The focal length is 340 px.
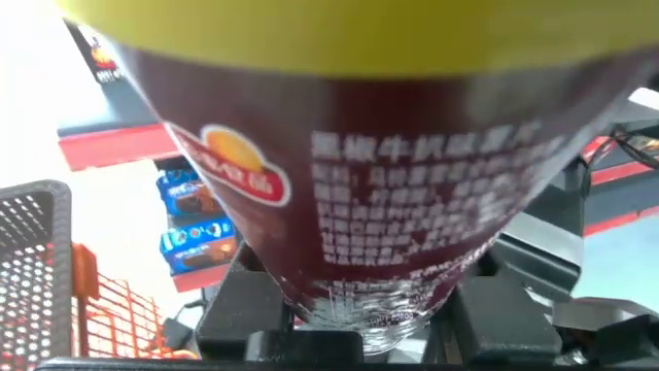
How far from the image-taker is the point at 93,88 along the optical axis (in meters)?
0.38

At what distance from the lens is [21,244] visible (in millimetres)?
400

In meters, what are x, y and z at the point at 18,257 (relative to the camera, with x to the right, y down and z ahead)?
(-0.365, 0.078, 0.399)

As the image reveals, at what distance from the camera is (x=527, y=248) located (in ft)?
1.20

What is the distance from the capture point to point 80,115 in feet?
1.17

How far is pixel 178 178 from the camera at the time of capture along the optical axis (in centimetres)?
66.1

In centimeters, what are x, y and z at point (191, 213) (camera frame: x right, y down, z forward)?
(-27.0, 4.5, 67.0)

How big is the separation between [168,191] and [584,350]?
644 millimetres

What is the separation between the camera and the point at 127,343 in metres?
0.44

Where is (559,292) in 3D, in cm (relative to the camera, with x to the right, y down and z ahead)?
(25.3, 11.0, 36.8)

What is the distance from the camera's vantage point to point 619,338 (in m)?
0.30

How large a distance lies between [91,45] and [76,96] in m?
0.06

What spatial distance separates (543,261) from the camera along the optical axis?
1.201 feet

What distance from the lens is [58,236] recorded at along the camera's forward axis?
0.34 m
